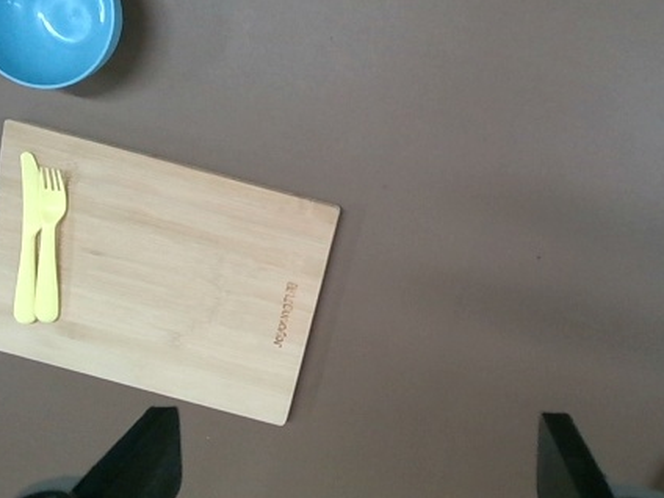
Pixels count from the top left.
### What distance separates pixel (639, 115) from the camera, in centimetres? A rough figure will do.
54

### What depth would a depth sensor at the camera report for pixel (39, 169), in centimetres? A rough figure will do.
61

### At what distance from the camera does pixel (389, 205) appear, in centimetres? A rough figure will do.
59

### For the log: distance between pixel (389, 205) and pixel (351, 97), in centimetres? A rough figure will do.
11

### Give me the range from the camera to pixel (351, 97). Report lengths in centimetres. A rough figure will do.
57

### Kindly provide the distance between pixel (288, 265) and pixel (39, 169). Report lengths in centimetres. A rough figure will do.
25

